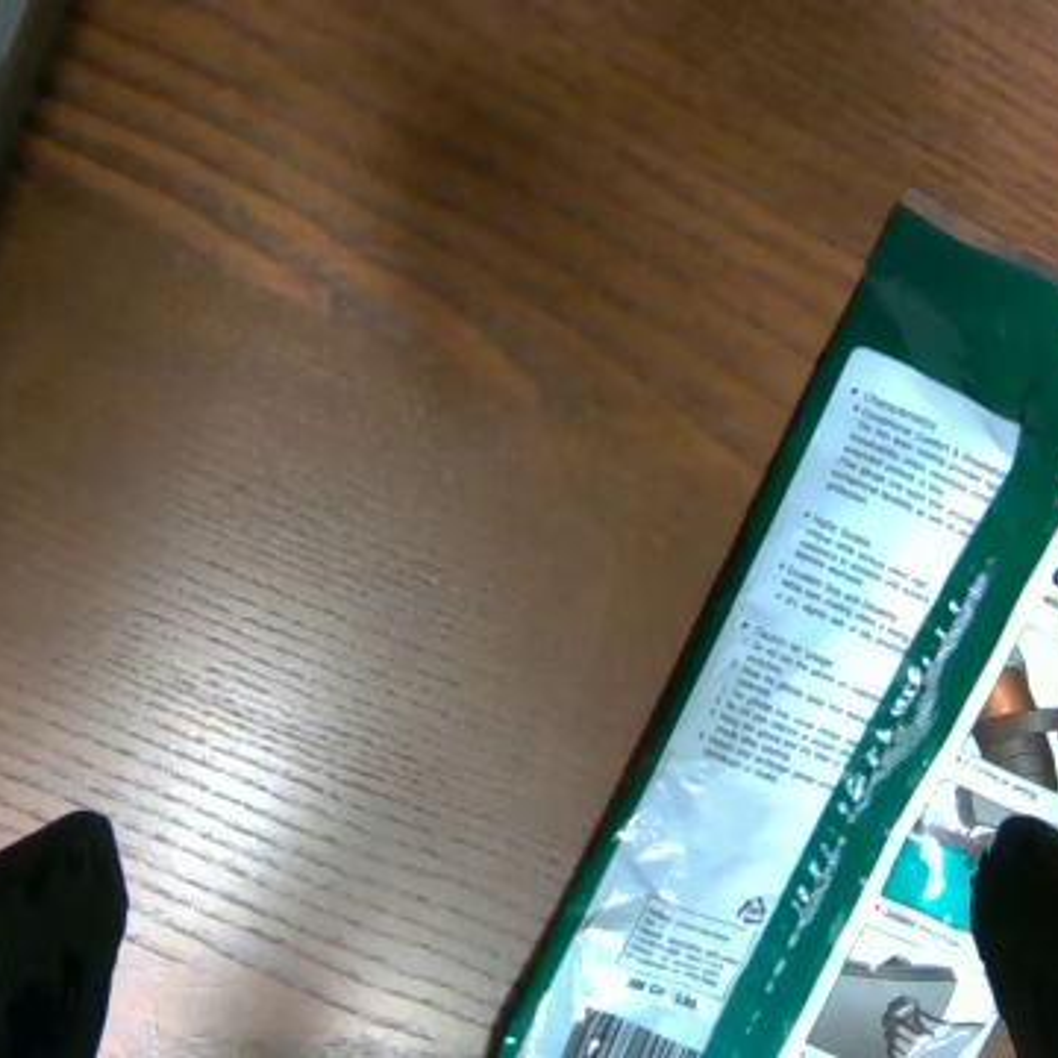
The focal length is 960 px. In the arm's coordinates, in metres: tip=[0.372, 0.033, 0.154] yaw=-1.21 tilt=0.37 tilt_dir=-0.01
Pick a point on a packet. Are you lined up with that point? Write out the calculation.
Packet: pixel (1027, 474)
Where the gripper would land: (454, 590)
Offset right in the picture ≈ 0.151 m
Offset up in the picture ≈ 0.033 m
Picture right, in the arm's axes = (cos(yaw), sin(yaw)) = (cos(-1.21), sin(-1.21)) = (0.353, -0.936)
Picture up, in the arm's axes = (-sin(yaw), cos(yaw)) = (0.936, 0.353)
Move = offset right × picture right + offset up × picture up = 0.151 × (0.353, -0.936) + 0.033 × (0.936, 0.353) = (0.084, -0.130) m
New position = tip + move = (0.372, 0.033) + (0.084, -0.130) = (0.456, -0.097) m
Length of the move = √(0.084² + (-0.130)²) = 0.155 m
Lined up (within 0.02 m)? 0.155 ≥ 0.02, so no
